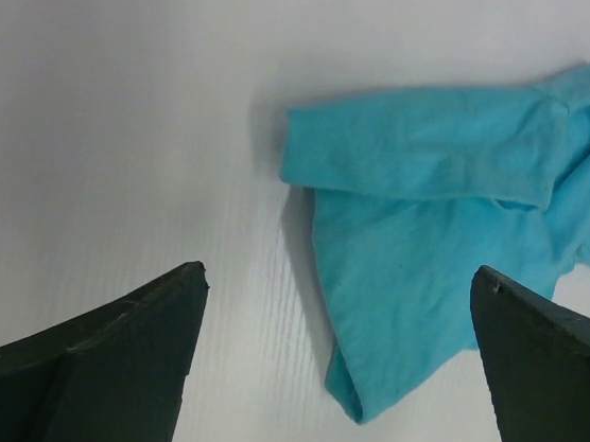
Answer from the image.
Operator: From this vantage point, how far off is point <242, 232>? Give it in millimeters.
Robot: 244mm
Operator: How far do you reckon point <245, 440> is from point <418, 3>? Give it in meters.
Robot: 0.272m
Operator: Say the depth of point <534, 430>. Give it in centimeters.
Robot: 9.7cm
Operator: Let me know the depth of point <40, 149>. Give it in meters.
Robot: 0.209m
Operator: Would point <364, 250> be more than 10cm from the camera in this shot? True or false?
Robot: True
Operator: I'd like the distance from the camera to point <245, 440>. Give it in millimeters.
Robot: 257mm
